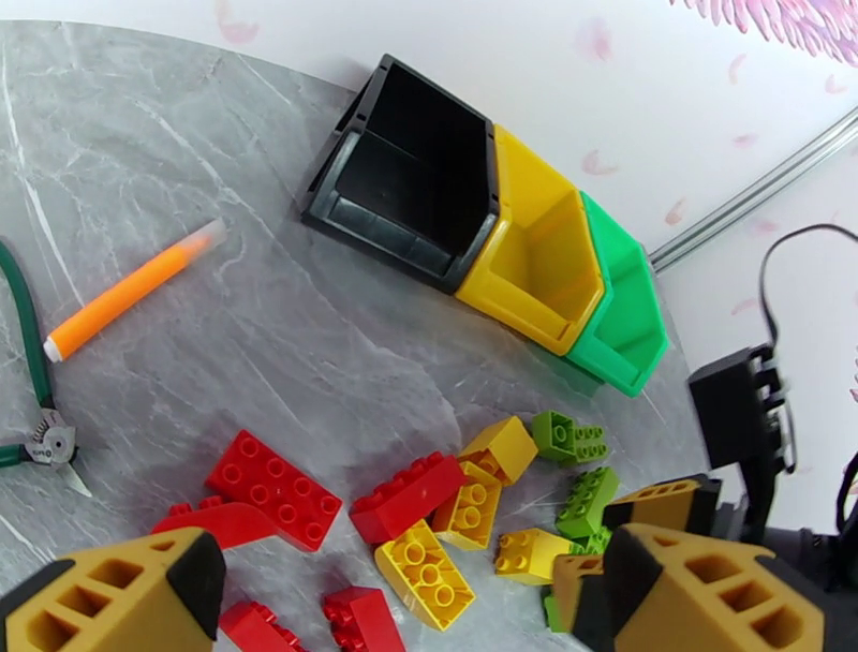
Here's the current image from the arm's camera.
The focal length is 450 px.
(1) Checking: how far is the yellow bin located at (534, 279) from my camera right now?
[A] 22.3 cm [B] 43.1 cm
Solution: [B]
(2) What lateral and vertical jog brings the TCP onto the line toward the orange pen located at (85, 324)?
[A] 16.8 cm to the left / 0.7 cm up [B] 16.8 cm to the right / 0.7 cm up
Solution: [A]
(3) How far are you from the light green lego located at (552, 429)? Measure from the fingertips.
[A] 104.1 cm [B] 52.7 cm [C] 26.7 cm
Solution: [C]
(4) how far left or right do the fingers have to go to be in line with the green bin located at (638, 344)
[A] 23.3 cm to the left [B] 23.3 cm to the right
Solution: [B]
(5) If the hand keeps moving straight where it points, how far until the fingertips are level with the green bin located at (638, 344)?
[A] 32.0 cm [B] 65.3 cm
Solution: [A]
